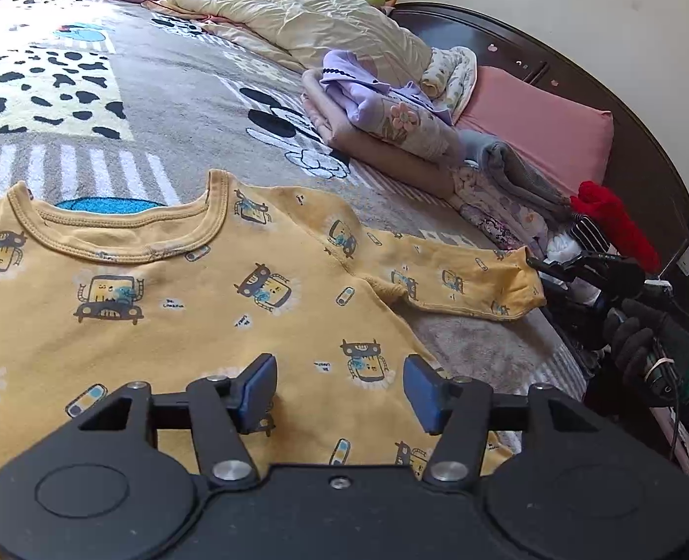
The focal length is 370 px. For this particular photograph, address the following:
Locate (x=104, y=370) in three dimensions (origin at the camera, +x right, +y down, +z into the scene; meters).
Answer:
(-0.096, 0.037, 0.121)

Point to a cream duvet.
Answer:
(300, 25)

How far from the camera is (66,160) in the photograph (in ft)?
0.61

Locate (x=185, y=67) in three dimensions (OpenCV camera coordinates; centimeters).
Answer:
(-24.1, -32.4, 45.1)

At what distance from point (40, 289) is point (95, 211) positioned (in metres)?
0.07

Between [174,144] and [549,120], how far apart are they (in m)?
1.08

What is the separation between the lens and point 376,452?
0.17m

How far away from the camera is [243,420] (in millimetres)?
94

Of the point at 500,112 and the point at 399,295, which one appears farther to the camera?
the point at 500,112

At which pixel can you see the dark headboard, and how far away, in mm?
(644, 158), 820 mm

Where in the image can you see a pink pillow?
[536, 124]

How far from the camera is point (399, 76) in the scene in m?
0.94

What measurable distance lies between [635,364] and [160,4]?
1313mm

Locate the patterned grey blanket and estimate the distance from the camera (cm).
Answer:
[182, 104], 34.4 cm

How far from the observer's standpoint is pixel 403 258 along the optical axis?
0.34 m

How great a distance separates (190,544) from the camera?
1.69 inches

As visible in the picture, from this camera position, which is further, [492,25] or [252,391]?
[492,25]

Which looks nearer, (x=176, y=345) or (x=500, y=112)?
(x=176, y=345)

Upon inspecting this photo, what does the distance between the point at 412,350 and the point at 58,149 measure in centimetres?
29.1

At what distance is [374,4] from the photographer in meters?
1.29

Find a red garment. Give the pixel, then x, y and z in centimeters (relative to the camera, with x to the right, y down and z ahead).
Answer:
(610, 217), at (43.8, -10.1, 48.0)

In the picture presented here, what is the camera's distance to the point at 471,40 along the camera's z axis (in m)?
1.14
